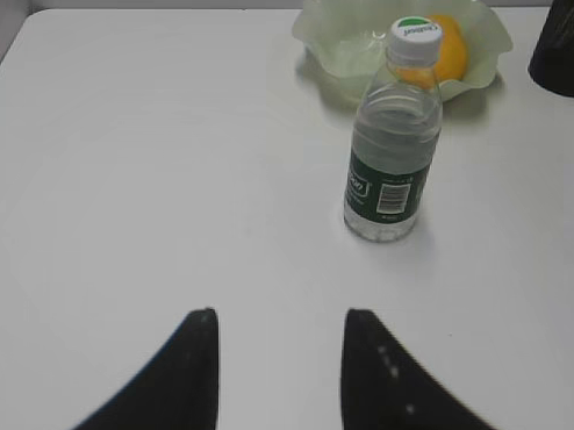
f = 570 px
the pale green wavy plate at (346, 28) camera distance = 636mm
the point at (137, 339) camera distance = 385mm
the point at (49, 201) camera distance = 470mm
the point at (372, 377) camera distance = 92mm
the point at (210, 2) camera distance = 691mm
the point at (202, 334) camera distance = 104mm
